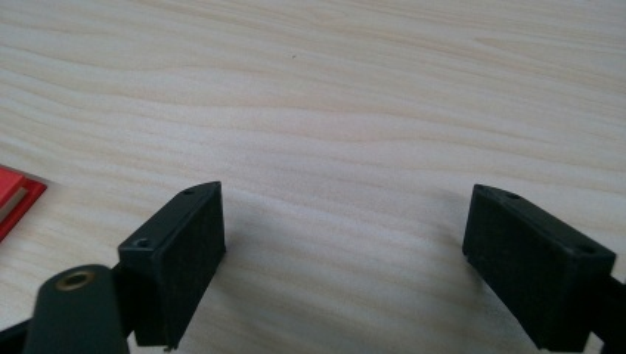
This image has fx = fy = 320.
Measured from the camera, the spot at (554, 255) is 6.2 centimeters away.
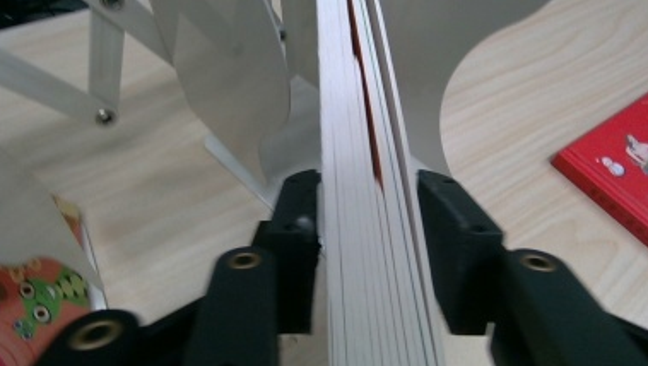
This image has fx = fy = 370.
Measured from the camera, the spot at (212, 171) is 22.1 centimeters away.
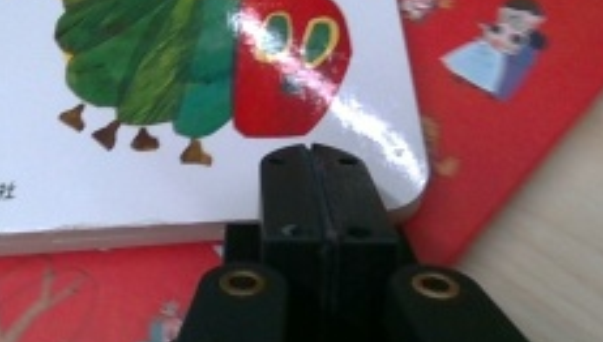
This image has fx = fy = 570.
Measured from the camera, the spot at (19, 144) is 13.4 centimeters away.
